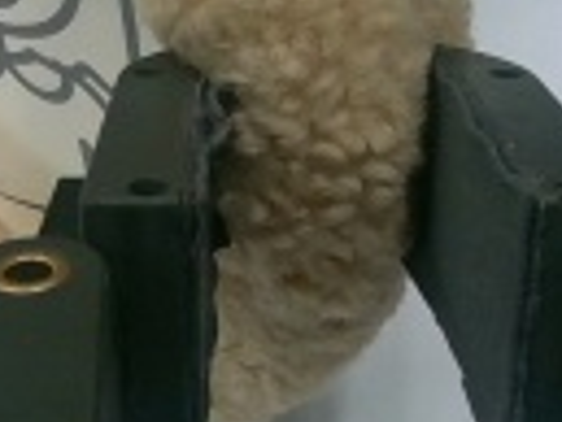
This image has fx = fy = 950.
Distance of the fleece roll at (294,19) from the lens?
Approximately 96mm

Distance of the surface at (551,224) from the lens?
Approximately 81mm

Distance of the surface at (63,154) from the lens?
Approximately 146mm

